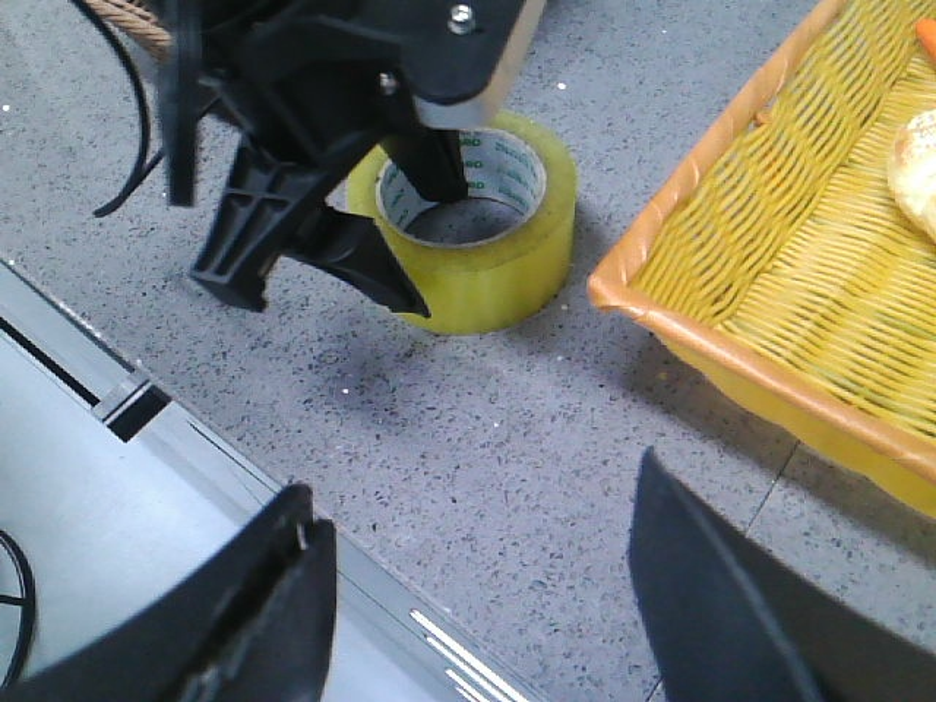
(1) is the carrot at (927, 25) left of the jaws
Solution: no
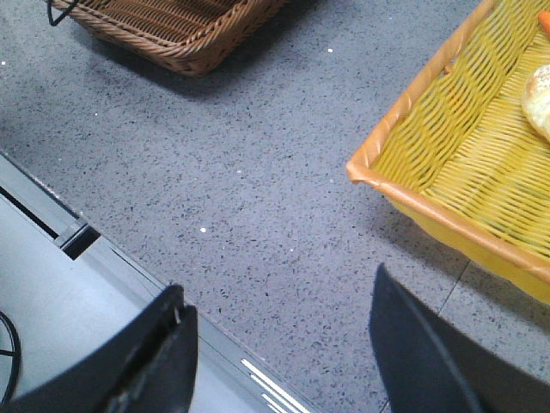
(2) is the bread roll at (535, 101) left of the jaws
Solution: no
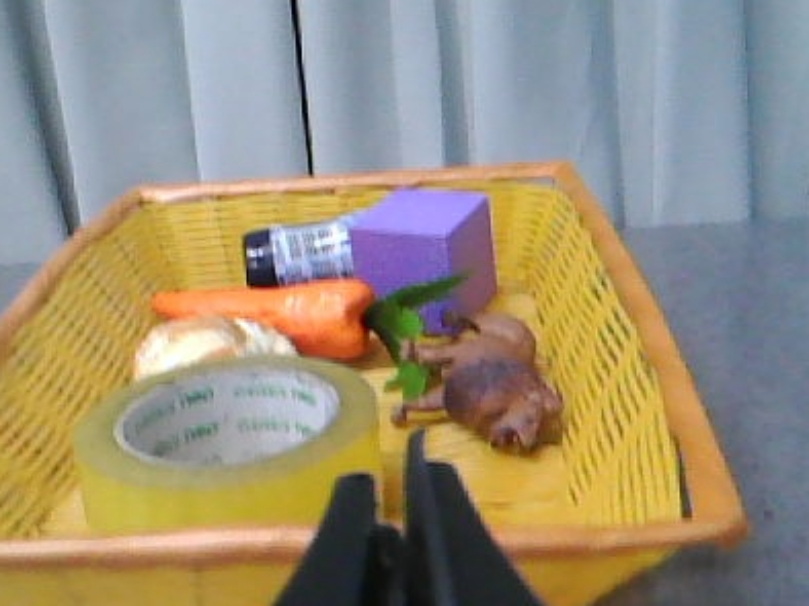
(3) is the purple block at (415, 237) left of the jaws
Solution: no
